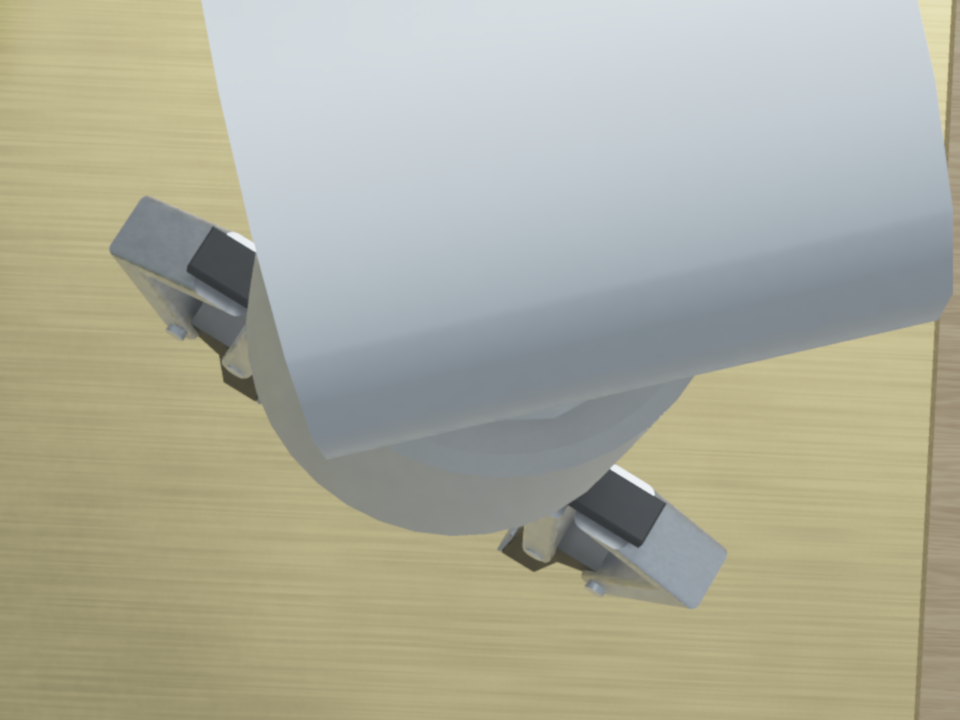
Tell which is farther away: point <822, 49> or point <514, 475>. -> point <514, 475>
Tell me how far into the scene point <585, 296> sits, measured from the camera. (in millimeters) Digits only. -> 333
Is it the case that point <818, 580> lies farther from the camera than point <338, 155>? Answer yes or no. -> yes
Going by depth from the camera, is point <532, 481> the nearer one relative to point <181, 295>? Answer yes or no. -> yes
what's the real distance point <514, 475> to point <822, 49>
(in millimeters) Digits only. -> 120
